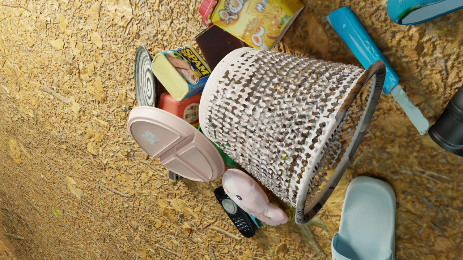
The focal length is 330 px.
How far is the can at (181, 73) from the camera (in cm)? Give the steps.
Edge pixels: (165, 51), (200, 92)
Actual span ~ 10.7 cm
Span in the image = sqrt((200 - 165)**2 + (92 - 51)**2) = 54 px
Distance = focal length * actual span / span in the image = 330 * 10.7 / 54 = 65.4 cm
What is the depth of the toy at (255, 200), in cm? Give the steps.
Edge pixels: (226, 170), (278, 225)
Actual span ~ 15.6 cm
Span in the image = sqrt((278 - 226)**2 + (225 - 170)**2) = 76 px
Distance = focal length * actual span / span in the image = 330 * 15.6 / 76 = 67.7 cm
